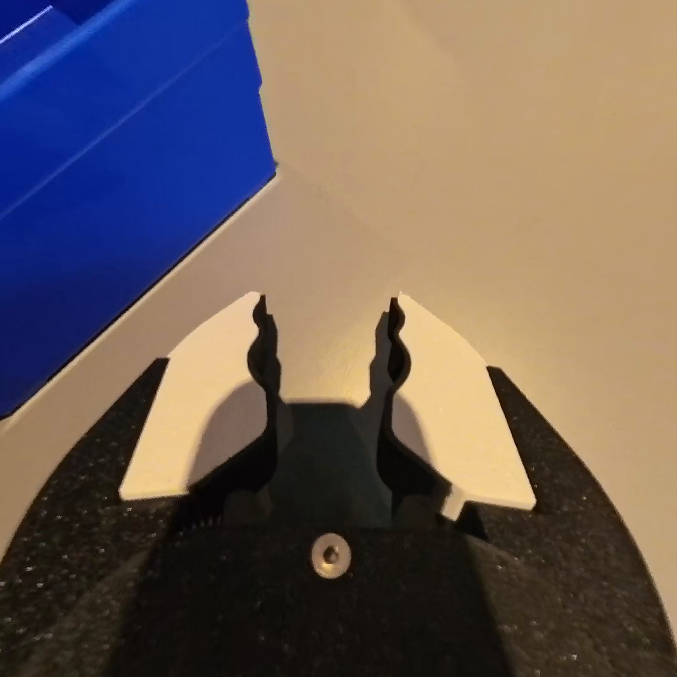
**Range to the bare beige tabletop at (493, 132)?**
Roughly 18.5 cm.

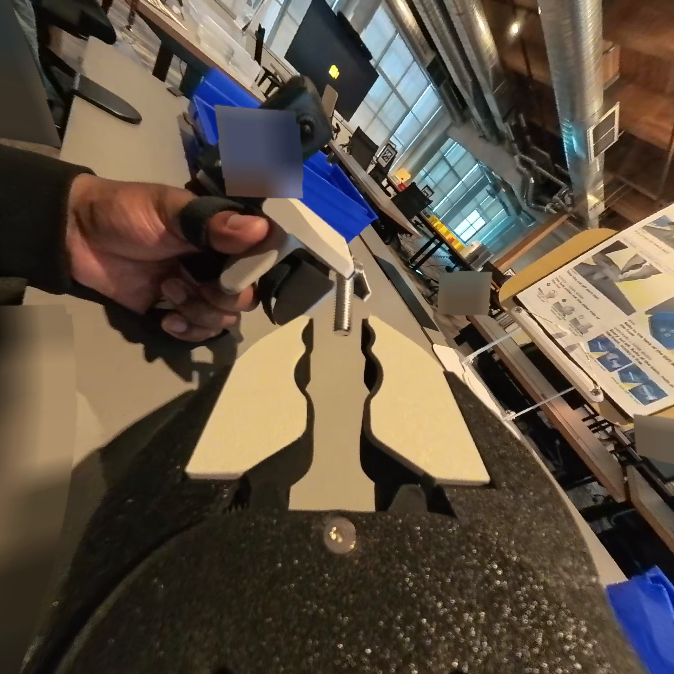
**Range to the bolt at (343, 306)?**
Roughly 13.4 cm.

